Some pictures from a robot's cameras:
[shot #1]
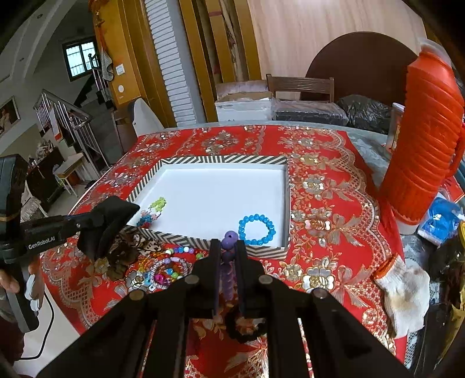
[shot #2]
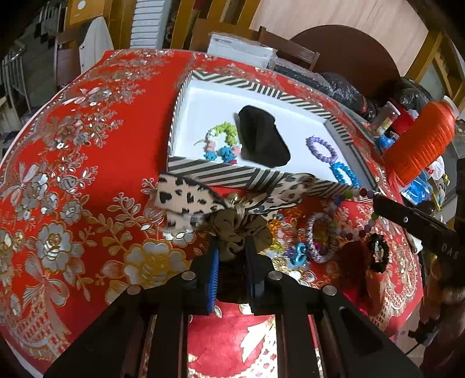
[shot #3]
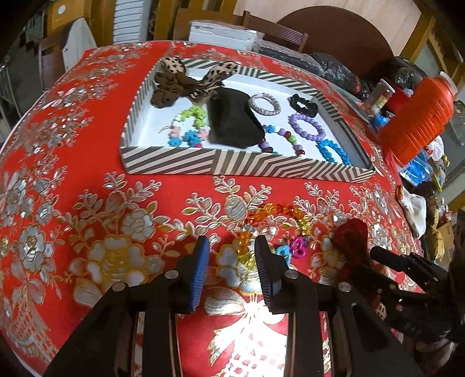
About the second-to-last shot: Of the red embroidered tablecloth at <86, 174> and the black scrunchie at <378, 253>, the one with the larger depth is the black scrunchie.
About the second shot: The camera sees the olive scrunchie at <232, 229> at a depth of 13 cm.
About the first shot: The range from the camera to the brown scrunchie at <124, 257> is 27 cm.
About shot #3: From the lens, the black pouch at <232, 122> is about 17 cm away.
